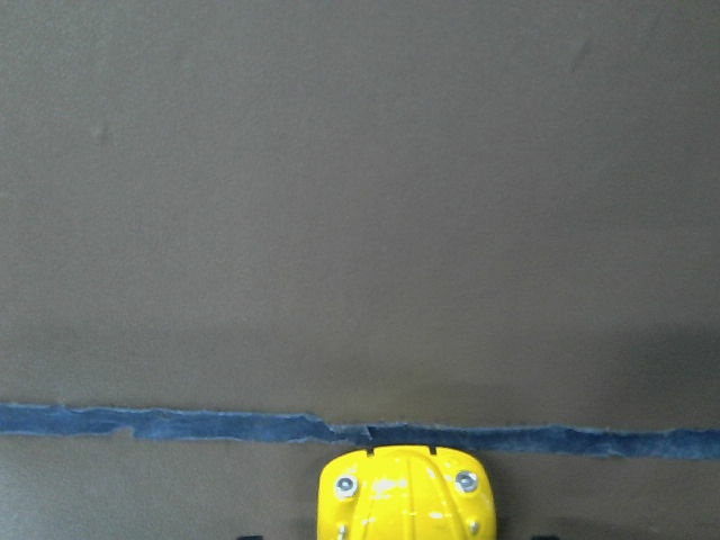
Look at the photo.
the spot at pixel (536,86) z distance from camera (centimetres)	13.7
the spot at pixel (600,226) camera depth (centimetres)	14.4
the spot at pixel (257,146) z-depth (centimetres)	13.8
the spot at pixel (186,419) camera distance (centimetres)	15.1
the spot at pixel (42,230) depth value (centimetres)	14.1
